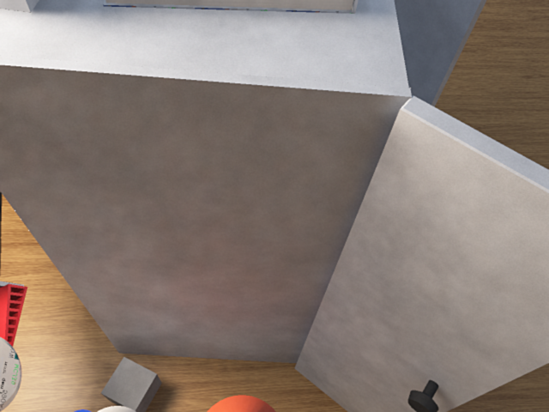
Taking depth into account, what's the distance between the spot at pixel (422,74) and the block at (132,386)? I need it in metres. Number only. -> 0.535
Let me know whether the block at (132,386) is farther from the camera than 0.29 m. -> yes
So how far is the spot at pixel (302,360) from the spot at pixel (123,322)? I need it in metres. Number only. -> 0.246
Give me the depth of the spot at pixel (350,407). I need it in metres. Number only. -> 0.653
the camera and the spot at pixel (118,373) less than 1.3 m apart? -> yes
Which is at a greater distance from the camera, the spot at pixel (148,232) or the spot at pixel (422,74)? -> spot at pixel (422,74)
